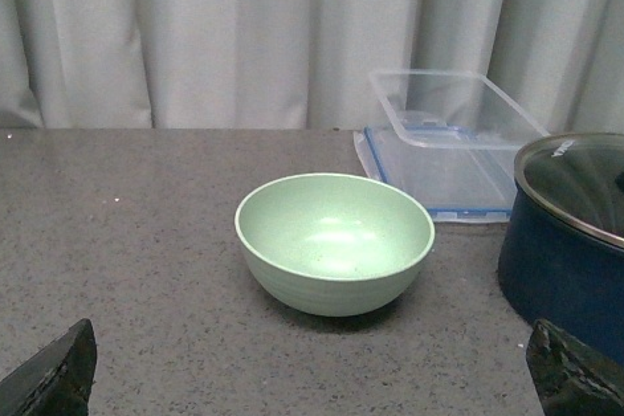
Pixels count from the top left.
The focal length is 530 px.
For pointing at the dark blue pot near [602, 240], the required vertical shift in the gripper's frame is down.
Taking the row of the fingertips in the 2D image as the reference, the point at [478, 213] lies above it.
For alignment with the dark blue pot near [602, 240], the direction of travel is right.
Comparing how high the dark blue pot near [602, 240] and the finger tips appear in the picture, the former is higher.
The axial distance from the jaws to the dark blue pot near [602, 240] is 6.7 inches.
